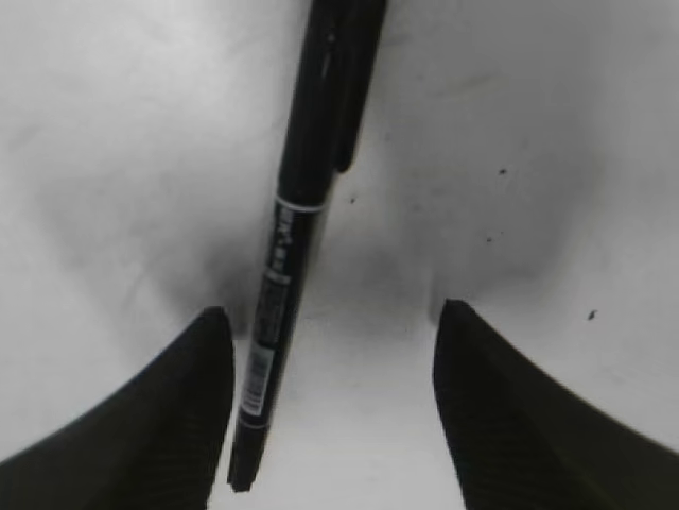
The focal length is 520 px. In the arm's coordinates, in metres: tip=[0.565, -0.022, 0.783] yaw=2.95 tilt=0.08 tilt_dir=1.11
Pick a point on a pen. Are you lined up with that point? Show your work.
Pen: at (302, 244)
Going straight down, the gripper lands at: (336, 318)
Error right in the picture ≈ -0.007 m
Error up in the picture ≈ 0.025 m
Picture right, in the arm's axes = (cos(yaw), sin(yaw)) = (cos(2.95), sin(2.95)) = (-0.982, 0.190)
Picture up, in the arm's axes = (-sin(yaw), cos(yaw)) = (-0.190, -0.982)
Move = error right × picture right + error up × picture up = -0.007 × (-0.982, 0.190) + 0.025 × (-0.190, -0.982) = (0.002, -0.026) m
Target = tip + move = (0.565, -0.022) + (0.002, -0.026) = (0.567, -0.048) m
Distance to move = √(0.002² + (-0.026)²) = 0.026 m
Lined up (within 0.02 m)? 0.026 ≥ 0.02, so no
